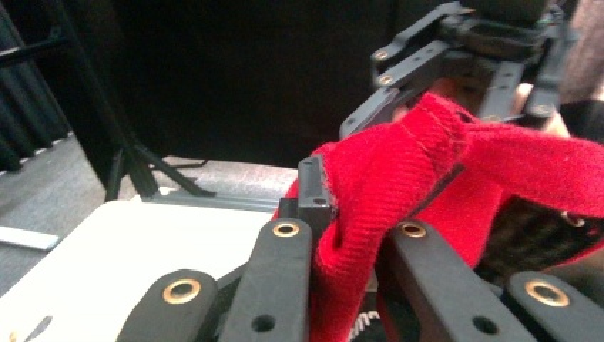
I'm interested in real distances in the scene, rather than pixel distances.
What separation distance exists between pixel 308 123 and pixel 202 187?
745mm

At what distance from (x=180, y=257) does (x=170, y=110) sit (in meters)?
1.139

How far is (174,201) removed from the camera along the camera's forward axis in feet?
5.157

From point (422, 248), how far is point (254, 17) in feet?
3.899

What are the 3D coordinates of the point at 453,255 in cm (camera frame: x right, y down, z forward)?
(3.2, 1.8, 6.6)

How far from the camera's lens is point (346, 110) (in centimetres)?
120.7

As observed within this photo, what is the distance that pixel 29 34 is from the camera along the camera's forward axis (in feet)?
3.667

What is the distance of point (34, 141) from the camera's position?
2.050m

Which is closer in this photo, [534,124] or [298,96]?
[534,124]

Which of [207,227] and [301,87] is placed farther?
[301,87]

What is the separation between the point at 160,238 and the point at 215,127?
98.5cm

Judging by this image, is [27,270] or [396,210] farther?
[27,270]

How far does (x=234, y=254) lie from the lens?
485 mm

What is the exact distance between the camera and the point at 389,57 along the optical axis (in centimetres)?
18.7

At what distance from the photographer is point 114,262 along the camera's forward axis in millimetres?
487

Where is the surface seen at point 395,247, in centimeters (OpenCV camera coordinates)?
(2.1, 1.7, 7.1)

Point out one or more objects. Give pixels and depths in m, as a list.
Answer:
- red cap [428,171]: 0.071 m

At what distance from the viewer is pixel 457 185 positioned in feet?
0.368
